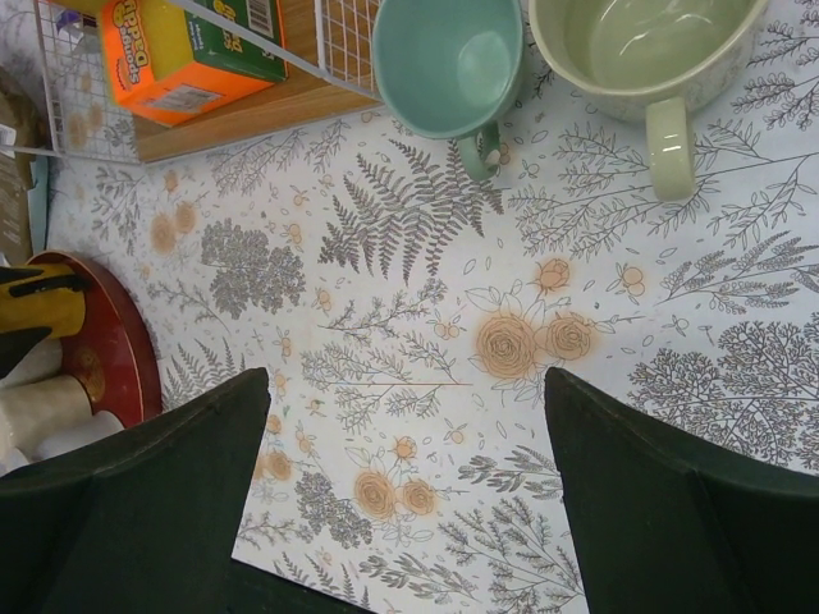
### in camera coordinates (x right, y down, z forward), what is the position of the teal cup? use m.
(0.024, -0.156, 0.305)

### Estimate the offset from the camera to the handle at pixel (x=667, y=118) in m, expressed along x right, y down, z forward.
(0.101, -0.076, 0.195)

